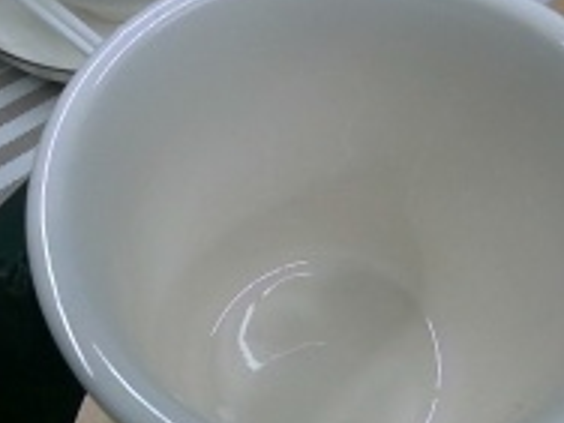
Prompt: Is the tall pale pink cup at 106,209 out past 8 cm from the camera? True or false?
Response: Not in frame

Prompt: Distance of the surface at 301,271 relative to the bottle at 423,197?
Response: Not visible

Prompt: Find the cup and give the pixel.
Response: 361,235

